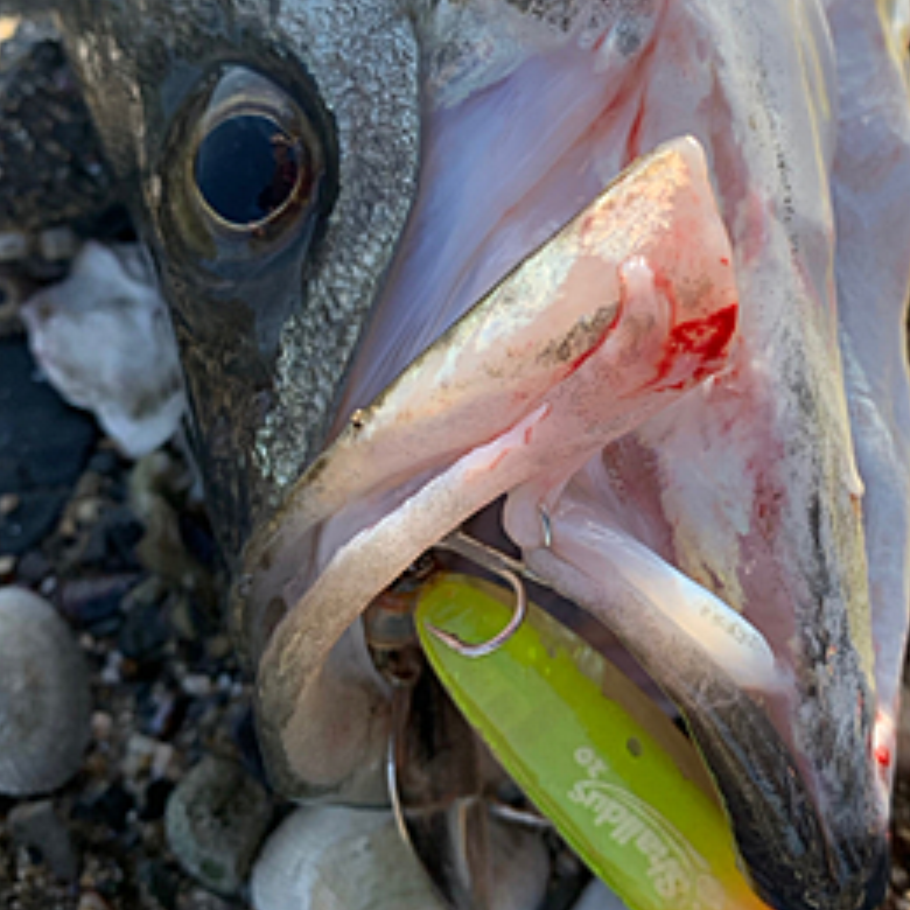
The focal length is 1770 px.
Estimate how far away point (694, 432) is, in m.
0.165
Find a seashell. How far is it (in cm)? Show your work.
Pixel: (383, 897)
Opposite edges: (253, 883), (537, 908)
Size in pixels = sqrt((537 - 253)**2 + (908 - 883)**2) = 285 px
Actual size ~ 3.6 cm
Distance = focal length * actual size / size in pixels = 1770 * 3.6 / 285 = 22.4 cm
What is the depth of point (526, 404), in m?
0.149
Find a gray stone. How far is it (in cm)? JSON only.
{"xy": [12, 694], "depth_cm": 23.8}
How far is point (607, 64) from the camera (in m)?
0.165
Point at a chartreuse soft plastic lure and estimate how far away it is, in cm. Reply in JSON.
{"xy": [670, 848], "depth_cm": 19.6}
